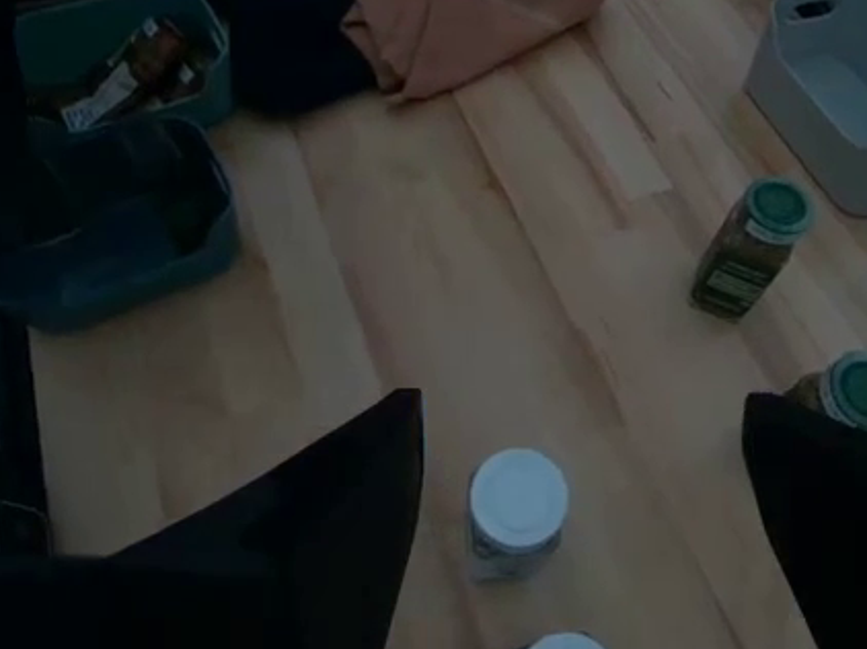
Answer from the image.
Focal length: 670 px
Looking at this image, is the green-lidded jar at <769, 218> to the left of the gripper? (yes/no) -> no
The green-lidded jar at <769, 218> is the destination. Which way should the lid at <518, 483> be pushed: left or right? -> right
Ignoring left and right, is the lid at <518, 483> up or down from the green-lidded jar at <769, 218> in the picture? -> down
